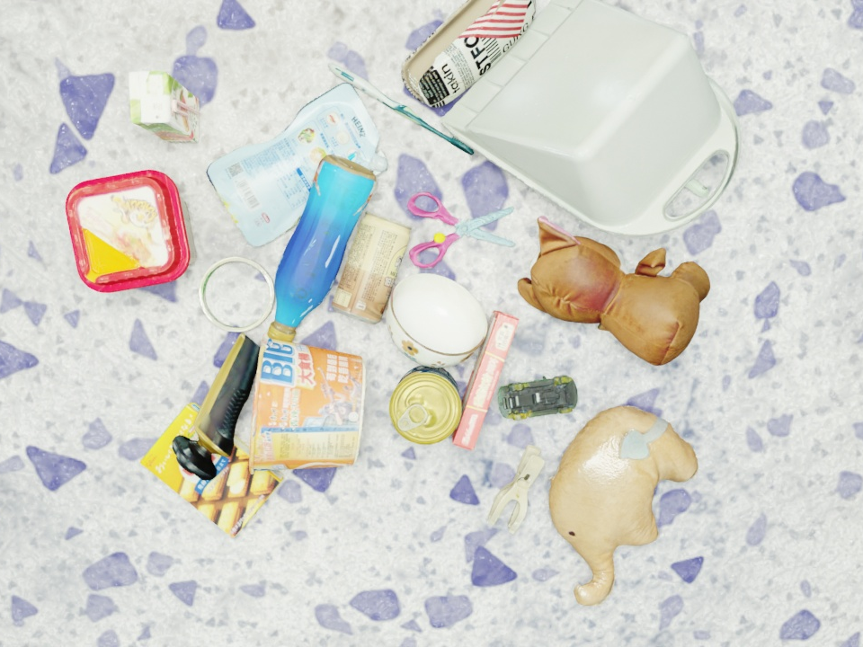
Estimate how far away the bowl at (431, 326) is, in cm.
91.3
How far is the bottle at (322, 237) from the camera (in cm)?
90.7
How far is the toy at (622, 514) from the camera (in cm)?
92.8
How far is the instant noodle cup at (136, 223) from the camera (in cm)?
88.2
